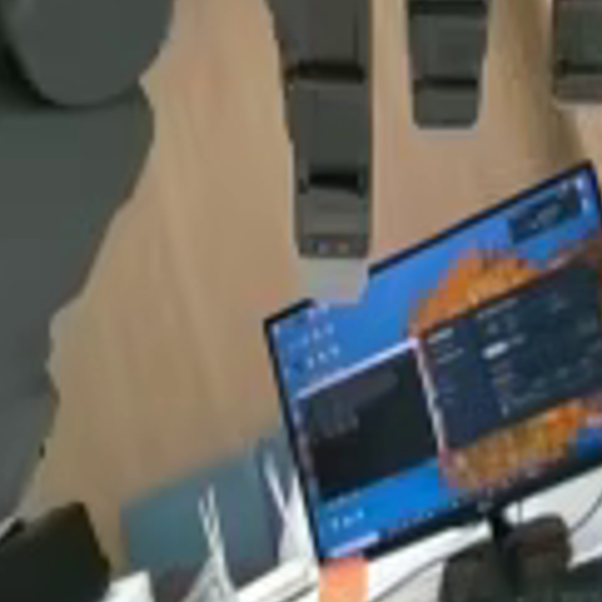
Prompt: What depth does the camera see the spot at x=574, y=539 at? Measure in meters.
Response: 0.976

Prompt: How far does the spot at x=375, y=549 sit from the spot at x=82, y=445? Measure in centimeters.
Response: 218.5

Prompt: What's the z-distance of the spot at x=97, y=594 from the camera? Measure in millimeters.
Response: 1276

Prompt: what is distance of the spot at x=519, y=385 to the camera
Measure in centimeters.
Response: 98.0

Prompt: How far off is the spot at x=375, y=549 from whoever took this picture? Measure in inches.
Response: 41.3

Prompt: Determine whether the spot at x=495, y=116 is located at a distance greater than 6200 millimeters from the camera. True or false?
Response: False.

